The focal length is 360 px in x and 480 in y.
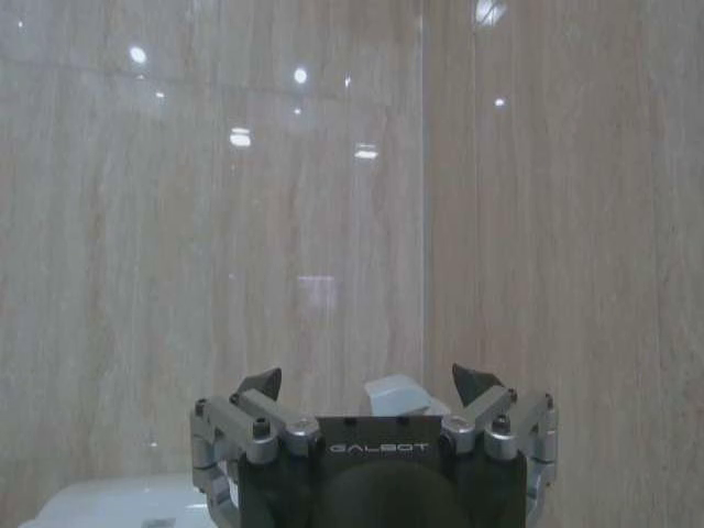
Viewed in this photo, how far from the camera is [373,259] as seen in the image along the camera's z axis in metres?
0.86

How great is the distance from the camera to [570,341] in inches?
16.13

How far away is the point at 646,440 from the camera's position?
0.32m

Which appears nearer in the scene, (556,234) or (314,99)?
(556,234)

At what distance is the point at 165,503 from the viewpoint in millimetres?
577

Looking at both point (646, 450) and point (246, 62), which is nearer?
point (646, 450)

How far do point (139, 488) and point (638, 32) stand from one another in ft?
2.75

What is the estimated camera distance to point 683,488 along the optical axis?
28.6 centimetres

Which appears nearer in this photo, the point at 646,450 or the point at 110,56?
the point at 646,450

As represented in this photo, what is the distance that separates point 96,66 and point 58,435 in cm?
58.2

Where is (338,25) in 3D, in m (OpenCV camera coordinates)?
(-0.048, -0.454, 0.893)

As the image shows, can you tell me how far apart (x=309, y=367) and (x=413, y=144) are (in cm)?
48.3

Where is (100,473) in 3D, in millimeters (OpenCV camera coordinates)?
(-507, 303, 702)

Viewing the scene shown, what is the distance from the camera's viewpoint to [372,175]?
0.88m

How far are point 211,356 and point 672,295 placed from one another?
754 mm

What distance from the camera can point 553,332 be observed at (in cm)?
43.6

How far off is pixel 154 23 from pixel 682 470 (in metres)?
1.03

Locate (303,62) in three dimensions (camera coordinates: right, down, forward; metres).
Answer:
(-0.131, -0.376, 0.869)

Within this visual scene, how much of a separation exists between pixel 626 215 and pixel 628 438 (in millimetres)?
159

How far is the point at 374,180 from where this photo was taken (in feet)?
2.89

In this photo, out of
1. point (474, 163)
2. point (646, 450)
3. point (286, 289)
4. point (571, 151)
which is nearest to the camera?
point (646, 450)

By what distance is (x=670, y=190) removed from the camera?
1.009ft

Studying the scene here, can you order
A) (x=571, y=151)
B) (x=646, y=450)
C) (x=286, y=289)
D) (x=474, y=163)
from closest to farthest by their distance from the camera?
(x=646, y=450) < (x=571, y=151) < (x=474, y=163) < (x=286, y=289)
